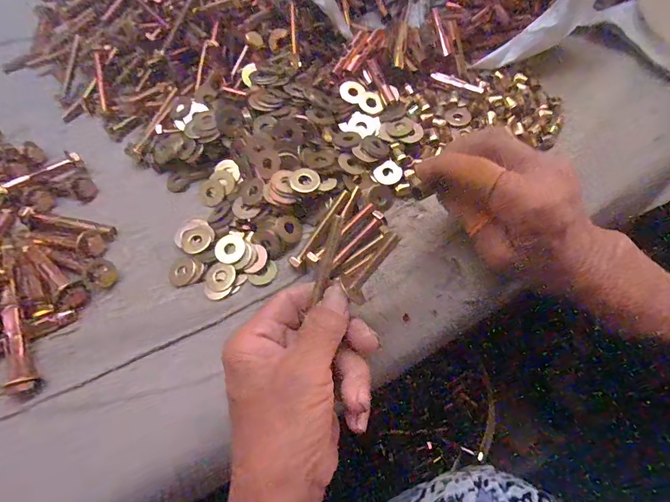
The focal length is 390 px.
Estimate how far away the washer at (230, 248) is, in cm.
27.4
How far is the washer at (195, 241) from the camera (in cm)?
27.9
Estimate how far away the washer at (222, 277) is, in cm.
26.8
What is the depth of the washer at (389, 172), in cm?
29.3
